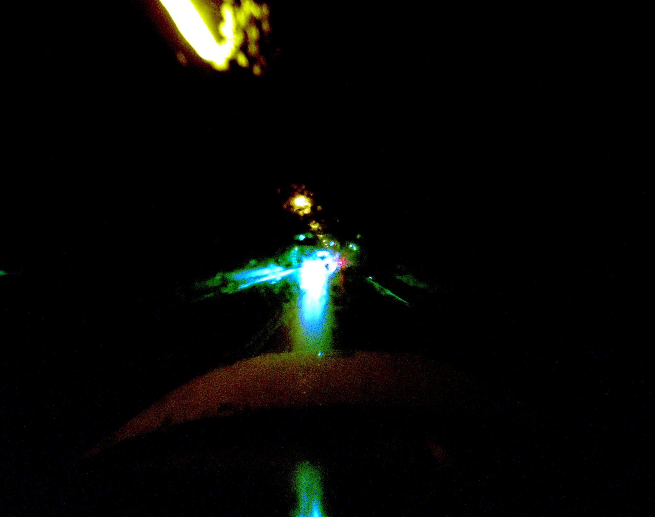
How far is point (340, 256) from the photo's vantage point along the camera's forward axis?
85.6 feet

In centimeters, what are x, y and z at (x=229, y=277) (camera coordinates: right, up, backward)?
(-646, -126, -1546)

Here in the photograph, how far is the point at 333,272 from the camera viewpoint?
2609 cm

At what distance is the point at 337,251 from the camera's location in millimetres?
26187

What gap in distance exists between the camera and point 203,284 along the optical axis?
481 inches

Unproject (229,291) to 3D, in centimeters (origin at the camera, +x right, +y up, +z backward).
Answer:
(-494, -162, -1175)

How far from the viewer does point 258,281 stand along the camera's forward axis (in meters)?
16.2

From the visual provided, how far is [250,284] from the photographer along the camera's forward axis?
49.2 feet

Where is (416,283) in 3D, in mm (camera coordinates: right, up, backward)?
(3566, -1107, -10346)

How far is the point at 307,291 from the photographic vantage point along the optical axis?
35.7 ft

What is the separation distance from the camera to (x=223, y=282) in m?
14.5

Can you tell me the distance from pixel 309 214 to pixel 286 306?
13193 millimetres

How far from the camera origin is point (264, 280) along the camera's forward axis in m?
17.6

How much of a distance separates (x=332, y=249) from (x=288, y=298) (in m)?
17.4
